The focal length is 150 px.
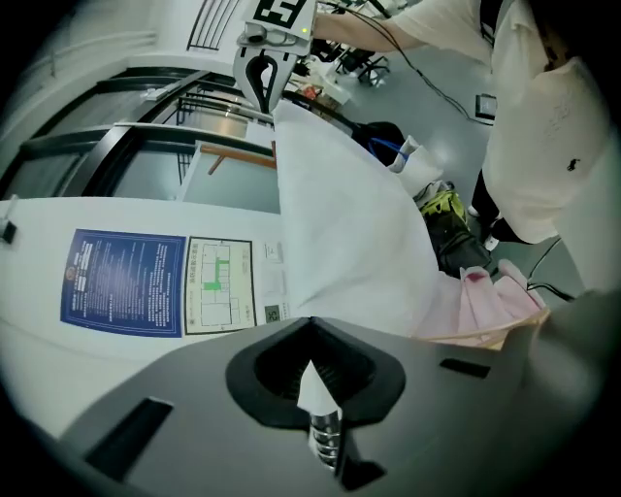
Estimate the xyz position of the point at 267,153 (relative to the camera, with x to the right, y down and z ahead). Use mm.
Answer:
(-426, -916, 1288)

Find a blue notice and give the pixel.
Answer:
[120, 281]

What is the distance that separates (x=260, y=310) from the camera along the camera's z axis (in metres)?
0.433

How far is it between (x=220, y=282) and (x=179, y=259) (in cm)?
14.9

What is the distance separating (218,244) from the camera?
44.6cm

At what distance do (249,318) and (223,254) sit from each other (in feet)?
0.730

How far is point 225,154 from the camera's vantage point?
1.523ft

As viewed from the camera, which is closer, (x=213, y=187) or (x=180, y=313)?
(x=180, y=313)

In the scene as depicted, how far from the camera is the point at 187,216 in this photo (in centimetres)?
41.7

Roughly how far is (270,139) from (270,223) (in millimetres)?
1561

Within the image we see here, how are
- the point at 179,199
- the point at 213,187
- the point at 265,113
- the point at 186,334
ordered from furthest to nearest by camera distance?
1. the point at 265,113
2. the point at 213,187
3. the point at 179,199
4. the point at 186,334

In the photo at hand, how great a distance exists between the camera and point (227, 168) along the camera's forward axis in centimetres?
102.1

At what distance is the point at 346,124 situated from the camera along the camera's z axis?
492 millimetres

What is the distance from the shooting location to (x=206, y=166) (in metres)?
0.921

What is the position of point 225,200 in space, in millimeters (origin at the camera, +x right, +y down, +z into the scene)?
(-593, -319, 921)

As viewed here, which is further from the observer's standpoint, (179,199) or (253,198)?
(253,198)

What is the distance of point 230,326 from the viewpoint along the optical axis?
37.0 cm

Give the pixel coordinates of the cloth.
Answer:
(341, 233)

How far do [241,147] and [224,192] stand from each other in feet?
1.888
